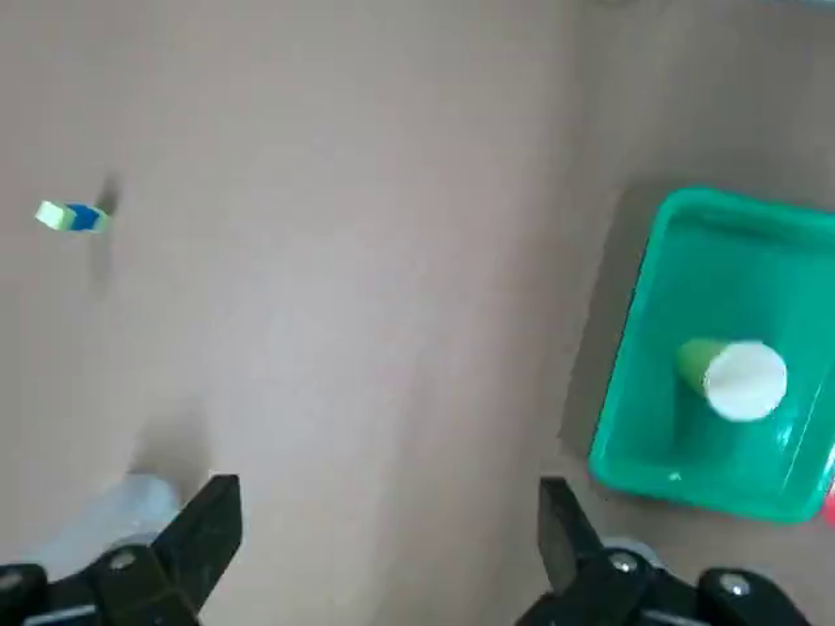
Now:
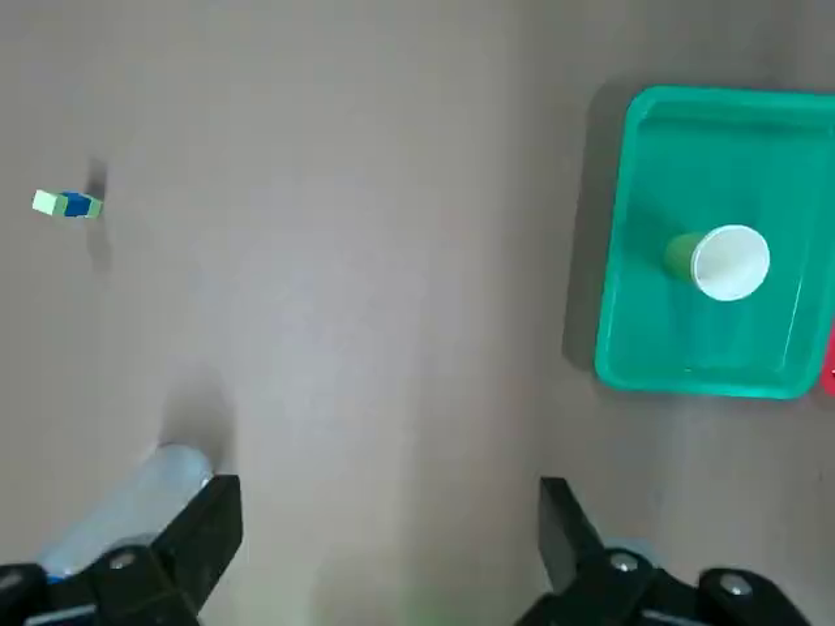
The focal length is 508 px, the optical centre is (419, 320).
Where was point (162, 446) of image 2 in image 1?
[131, 474]
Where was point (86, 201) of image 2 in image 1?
[94, 215]
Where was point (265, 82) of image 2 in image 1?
[295, 124]
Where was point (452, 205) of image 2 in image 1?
[466, 274]
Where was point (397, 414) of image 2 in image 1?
[378, 477]
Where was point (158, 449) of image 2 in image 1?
[126, 476]
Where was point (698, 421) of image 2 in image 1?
[689, 532]
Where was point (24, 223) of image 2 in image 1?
[25, 232]
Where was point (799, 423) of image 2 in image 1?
[795, 549]
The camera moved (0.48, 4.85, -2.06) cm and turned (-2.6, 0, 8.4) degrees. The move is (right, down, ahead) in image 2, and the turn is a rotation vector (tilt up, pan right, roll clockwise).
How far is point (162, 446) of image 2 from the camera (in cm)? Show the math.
Match in image 1: (131, 474)
Lens distortion: small
Corrected for the turn = (131, 474) rotated by (2.6, 0, -8.4) degrees = (159, 489)
Parallax in y = 489 - 446 = 43 px
Pixels from centre = 489 - 320 = 169 px
Depth = (focal length × move down - pixels from centre × move ahead) / parallax = (508 × 4.85 - 169 × (-2.06)) / 43 = (2463.8 - (-348.14)) / 43 = 2811.94 / 43 = 65.4 cm
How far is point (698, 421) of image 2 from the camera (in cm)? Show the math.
Match in image 1: (689, 532)
Lens distortion: small
Corrected for the turn = (689, 532) rotated by (2.6, 0, -8.4) degrees = (711, 465)
Parallax in y = 465 - 421 = 44 px
Pixels from centre = 465 - 320 = 145 px
Depth = (focal length × move down - pixels from centre × move ahead) / parallax = (508 × 4.85 - 145 × (-2.06)) / 44 = (2463.8 - (-298.7)) / 44 = 2762.5 / 44 = 62.8 cm
